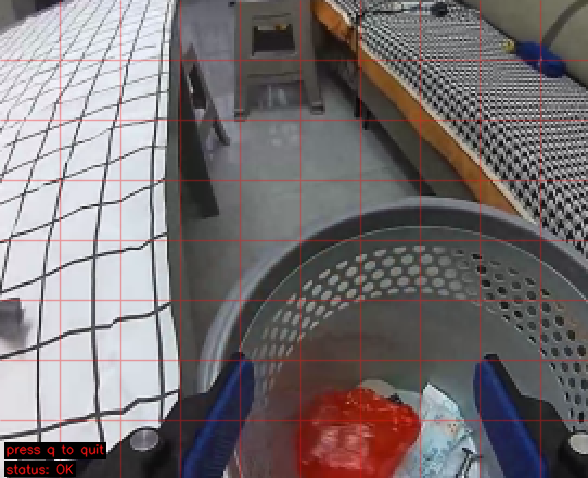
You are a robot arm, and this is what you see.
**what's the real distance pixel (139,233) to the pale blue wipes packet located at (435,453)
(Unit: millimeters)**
334 mm

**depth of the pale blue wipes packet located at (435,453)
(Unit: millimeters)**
I'd say 348 mm.

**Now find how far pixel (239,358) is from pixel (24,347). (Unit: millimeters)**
About 153 mm, straight-line.

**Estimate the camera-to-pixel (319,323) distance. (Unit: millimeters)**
Close to 302 mm.

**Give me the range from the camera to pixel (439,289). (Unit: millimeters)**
That's 307 mm.

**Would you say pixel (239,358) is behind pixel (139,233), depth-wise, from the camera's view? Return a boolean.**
false

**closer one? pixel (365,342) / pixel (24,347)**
Going with pixel (24,347).

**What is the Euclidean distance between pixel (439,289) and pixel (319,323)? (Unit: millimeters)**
That's roughly 98 mm.

